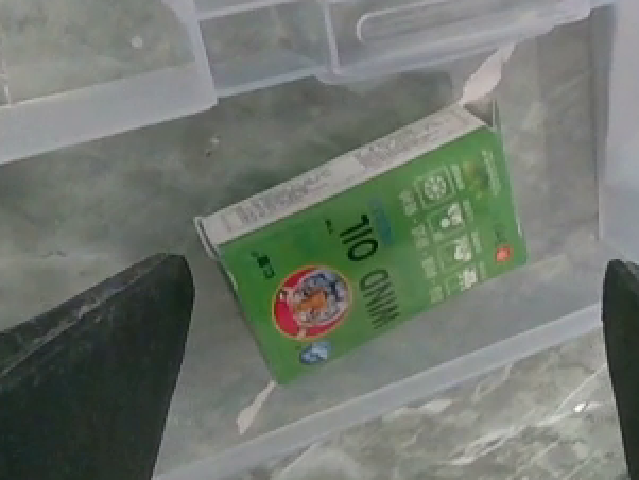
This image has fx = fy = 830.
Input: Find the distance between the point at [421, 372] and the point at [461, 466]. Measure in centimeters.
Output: distance from the point at [421, 372] to the point at [461, 466] is roughly 3.4 centimeters
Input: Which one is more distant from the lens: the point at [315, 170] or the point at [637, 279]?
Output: Checking the point at [315, 170] against the point at [637, 279], the farther from the camera turns out to be the point at [315, 170].
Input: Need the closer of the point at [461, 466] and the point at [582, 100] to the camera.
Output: Between the point at [582, 100] and the point at [461, 466], the nearer to the camera turns out to be the point at [582, 100].
